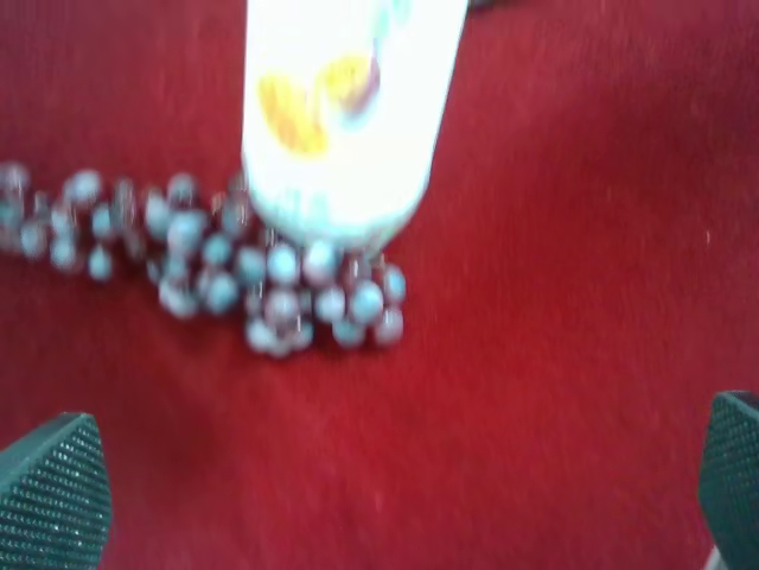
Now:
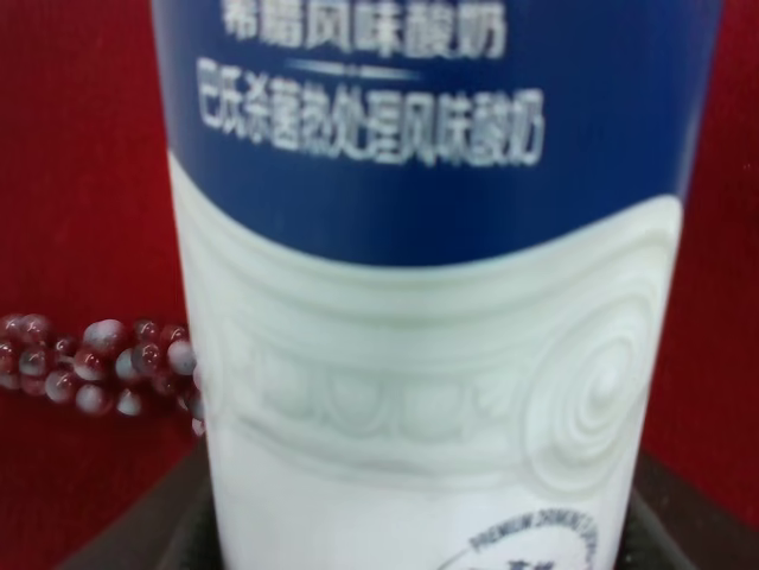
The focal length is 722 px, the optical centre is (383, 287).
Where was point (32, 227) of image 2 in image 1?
[20, 94]
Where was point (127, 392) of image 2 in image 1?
[100, 251]
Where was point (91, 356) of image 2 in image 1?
[70, 212]
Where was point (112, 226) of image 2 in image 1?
[98, 101]
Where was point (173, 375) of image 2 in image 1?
[147, 237]
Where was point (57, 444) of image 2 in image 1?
[25, 299]
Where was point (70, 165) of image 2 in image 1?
[64, 39]
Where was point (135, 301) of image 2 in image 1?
[115, 174]
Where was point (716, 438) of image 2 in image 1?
[635, 348]
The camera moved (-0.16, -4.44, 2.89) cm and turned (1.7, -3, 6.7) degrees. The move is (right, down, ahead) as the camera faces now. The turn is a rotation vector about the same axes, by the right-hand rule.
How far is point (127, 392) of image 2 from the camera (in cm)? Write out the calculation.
Same point in image 1: (100, 251)
Lens distortion: small
With the camera's turn undone = (100, 251) rotated by (-1.7, 3, -6.7) degrees = (142, 303)
Shift in y = 303 - 392 = -89 px
Pixels from centre = 303 - 287 = 16 px
Depth = (focal length * move down - pixels from centre * move ahead) / shift = (722 * (-4.44) - 16 * 2.89) / (-89) = (-3205.68 - 46.24) / (-89) = -3251.92 / (-89) = 36.5 cm
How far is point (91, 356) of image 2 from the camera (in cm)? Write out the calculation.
Same point in image 1: (70, 212)
Lens distortion: small
With the camera's turn undone = (70, 212) rotated by (-1.7, 3, -6.7) degrees = (109, 269)
Shift in y = 269 - 356 = -87 px
Pixels from centre = 269 - 287 = -18 px
Depth = (focal length * move down - pixels from centre * move ahead) / shift = (722 * (-4.44) - (-18) * 2.89) / (-87) = (-3205.68 - (-52.02)) / (-87) = -3153.66 / (-87) = 36.2 cm
